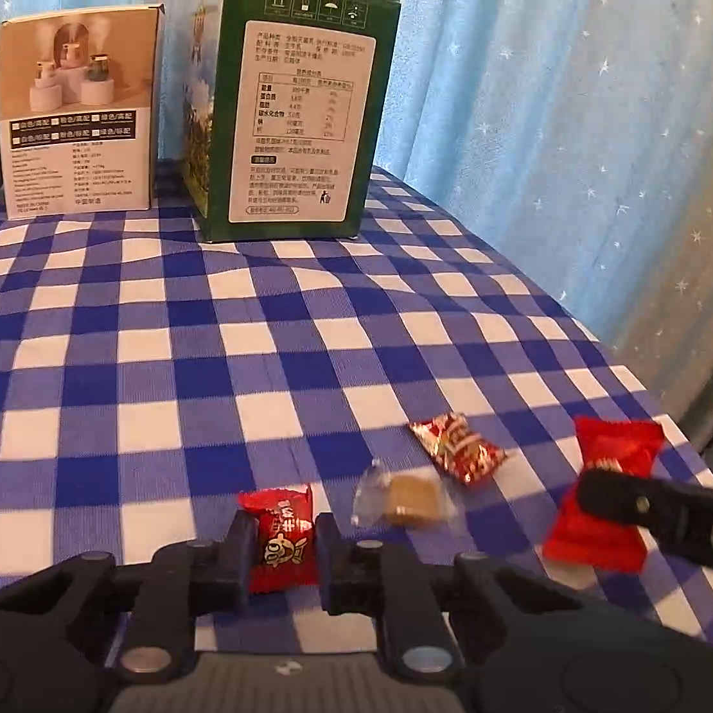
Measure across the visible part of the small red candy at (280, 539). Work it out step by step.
Real size ≈ 3.3 cm
Opposite edges: (274, 488), (286, 589)
Size in the image = √((286 - 274)² + (589 - 488)²) = 102 px
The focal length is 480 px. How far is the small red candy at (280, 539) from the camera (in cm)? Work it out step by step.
Distance = focal length × real size / size in the image = 480 × 3.3 / 102 = 15.5 cm
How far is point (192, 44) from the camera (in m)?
0.30
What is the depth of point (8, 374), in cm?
21.7
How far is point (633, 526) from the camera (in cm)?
13.7
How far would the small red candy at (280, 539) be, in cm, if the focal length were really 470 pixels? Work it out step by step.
Distance = focal length × real size / size in the image = 470 × 3.3 / 102 = 15.2 cm
